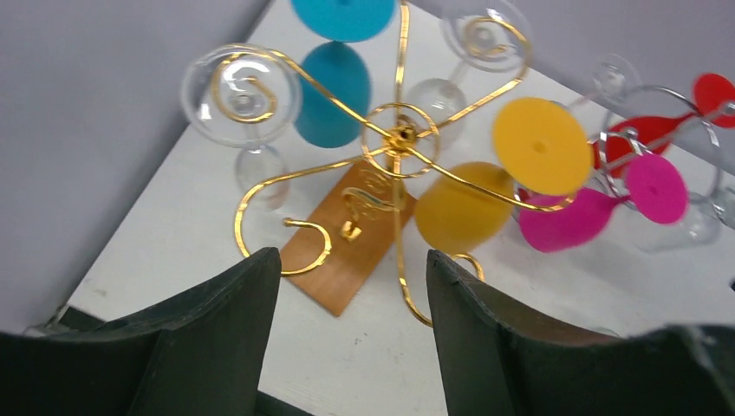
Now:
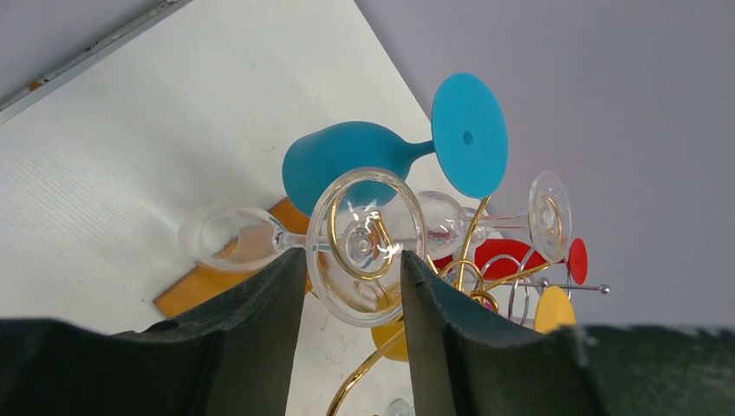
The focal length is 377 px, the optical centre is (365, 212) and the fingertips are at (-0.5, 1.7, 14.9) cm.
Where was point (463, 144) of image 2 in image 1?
[336, 5]
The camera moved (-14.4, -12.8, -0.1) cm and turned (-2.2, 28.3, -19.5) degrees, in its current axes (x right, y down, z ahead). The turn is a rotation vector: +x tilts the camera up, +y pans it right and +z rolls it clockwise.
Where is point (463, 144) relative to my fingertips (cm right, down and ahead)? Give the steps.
Match in image 1: (336, 5)
Lens distortion: small
Corrected for the turn = (336, 5) rotated by (2.2, -28.3, 19.5) degrees = (217, -74)
Parallax in x = 217 - 463 = -246 px
Pixels from centre = 217 - 365 = -148 px
Depth = (focal length * move right - pixels from centre * move ahead) / parallax = (377 * (-14.4) - (-148) * (-0.1)) / (-246) = (-5428.8 - 14.8) / (-246) = -5443.6 / (-246) = 22.1 cm
Right of the camera = (x - centre x) * depth / focal length = (463 - 365) * 22.1 / 377 = 5.7 cm
Down from the camera = (y - centre y) * depth / focal length = (144 - 212) * 22.1 / 377 = -4.0 cm
From the fingertips = (right, down, depth) - fingertips = (5.7, -4.0, 22.1) - (-0.5, 1.7, 14.9) = (6.2, -5.7, 7.2) cm
Would closing now pinch that exact spot? no
